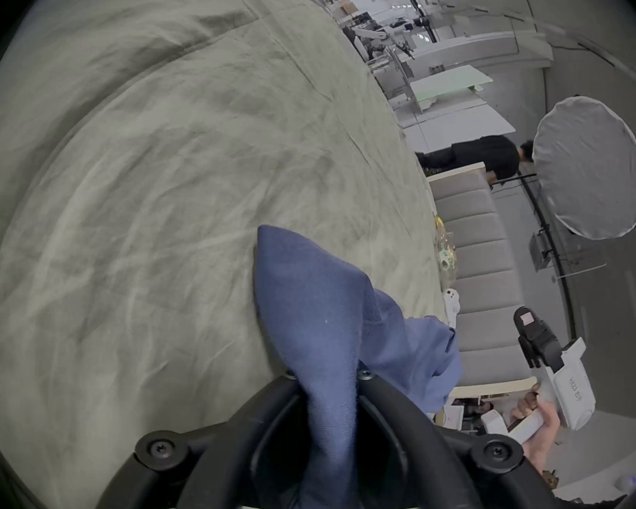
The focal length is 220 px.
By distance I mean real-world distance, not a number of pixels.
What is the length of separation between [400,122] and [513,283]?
348.8 centimetres

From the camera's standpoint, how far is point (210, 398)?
0.211ft

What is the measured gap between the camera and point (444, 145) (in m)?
2.30

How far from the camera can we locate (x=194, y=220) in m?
0.07

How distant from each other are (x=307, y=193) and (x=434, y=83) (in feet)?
14.80

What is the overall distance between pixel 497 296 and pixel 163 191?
1071mm

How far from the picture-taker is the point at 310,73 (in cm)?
18.4

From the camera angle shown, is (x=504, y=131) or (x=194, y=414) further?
(x=504, y=131)

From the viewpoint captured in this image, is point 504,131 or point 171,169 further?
point 504,131

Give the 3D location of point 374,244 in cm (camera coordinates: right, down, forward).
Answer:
(5.6, -1.0, 21.8)

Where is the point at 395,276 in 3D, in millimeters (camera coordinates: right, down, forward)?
(93, 26, 259)

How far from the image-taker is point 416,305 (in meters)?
0.34

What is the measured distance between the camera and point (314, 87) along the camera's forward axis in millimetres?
185

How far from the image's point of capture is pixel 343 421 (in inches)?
2.79

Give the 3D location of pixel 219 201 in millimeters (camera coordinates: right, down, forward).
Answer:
(-41, -22, 86)

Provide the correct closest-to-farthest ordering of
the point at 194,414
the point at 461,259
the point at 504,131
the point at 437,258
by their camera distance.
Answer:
1. the point at 194,414
2. the point at 437,258
3. the point at 461,259
4. the point at 504,131

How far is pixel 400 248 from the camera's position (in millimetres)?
307

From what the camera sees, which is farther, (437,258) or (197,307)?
(437,258)

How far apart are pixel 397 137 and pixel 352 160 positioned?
1.675 feet

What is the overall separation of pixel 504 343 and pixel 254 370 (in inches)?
39.10

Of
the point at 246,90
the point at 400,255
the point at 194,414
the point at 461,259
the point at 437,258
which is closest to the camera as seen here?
the point at 194,414

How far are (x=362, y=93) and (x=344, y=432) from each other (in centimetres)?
50.7

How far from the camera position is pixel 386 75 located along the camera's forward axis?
373.4cm
